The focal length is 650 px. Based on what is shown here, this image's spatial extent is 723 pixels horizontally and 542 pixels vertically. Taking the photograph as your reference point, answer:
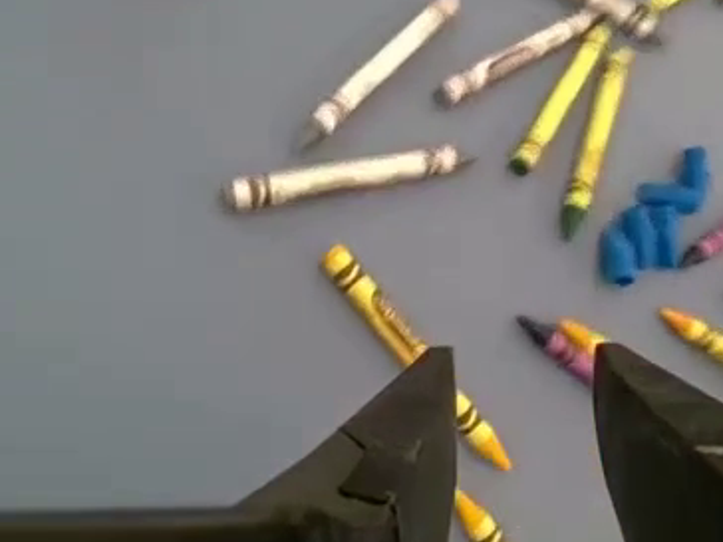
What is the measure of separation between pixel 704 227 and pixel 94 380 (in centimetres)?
23.4

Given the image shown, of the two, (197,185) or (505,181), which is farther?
(505,181)

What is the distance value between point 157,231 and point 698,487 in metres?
0.174

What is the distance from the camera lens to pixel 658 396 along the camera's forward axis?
7.9cm

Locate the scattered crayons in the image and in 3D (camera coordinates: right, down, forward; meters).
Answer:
(571, 98), at (0.084, -0.069, 0.250)

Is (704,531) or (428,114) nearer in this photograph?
(704,531)

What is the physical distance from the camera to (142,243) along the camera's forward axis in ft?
0.667

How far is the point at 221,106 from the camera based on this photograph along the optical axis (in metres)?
0.220

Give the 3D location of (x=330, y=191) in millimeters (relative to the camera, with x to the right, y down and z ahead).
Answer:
(-9, -27, 222)

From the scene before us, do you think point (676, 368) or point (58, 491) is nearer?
point (58, 491)

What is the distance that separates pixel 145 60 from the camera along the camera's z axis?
21.9 centimetres

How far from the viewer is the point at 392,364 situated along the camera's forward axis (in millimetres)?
211

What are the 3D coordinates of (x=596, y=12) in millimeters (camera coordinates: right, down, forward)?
(102, -112, 268)

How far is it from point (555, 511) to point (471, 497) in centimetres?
3.1

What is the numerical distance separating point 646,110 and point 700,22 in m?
0.065

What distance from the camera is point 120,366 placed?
0.193 meters

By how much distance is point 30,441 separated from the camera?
0.184 m

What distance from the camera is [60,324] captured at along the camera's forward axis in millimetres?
193
